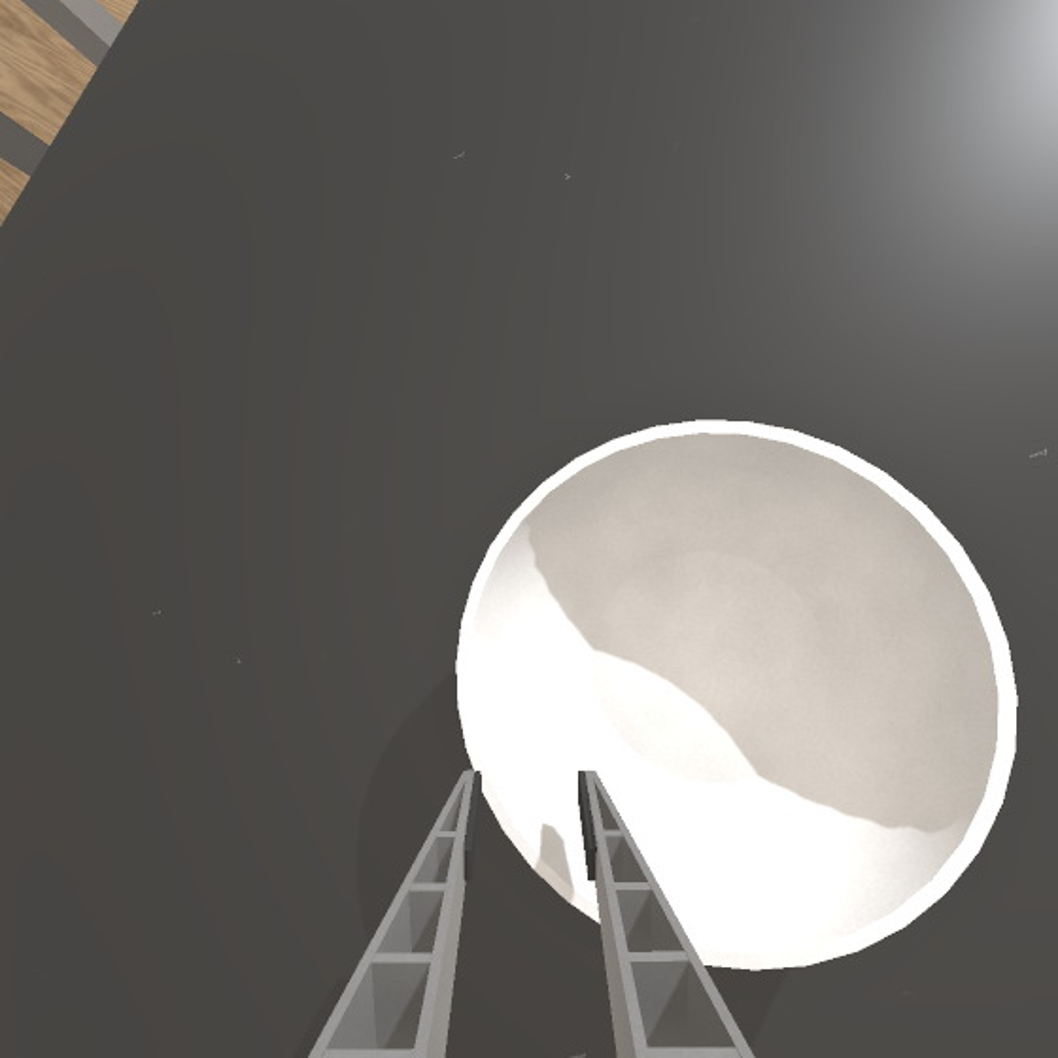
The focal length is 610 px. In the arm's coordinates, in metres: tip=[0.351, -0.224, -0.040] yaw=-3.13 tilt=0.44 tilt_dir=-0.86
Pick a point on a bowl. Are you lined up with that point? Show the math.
Bowl: at (741, 686)
Where the gripper would land: (557, 759)
Gap right in the picture ≈ 0.048 m
Gap up in the picture ≈ 0.018 m
Picture right, in the arm's axes = (cos(yaw), sin(yaw)) = (cos(-3.13), sin(-3.13)) = (-1.000, -0.012)
Picture up, in the arm's axes = (-sin(yaw), cos(yaw)) = (0.012, -1.000)
Move = gap right × picture right + gap up × picture up = 0.048 × (-1.000, -0.012) + 0.018 × (0.012, -1.000) = (-0.048, -0.019) m
Goal = tip + move = (0.351, -0.224) + (-0.048, -0.019) = (0.303, -0.243) m
Distance to move = √((-0.048)² + (-0.019)²) = 0.052 m
Lined up (within 0.02 m)? 0.052 ≥ 0.02, so no
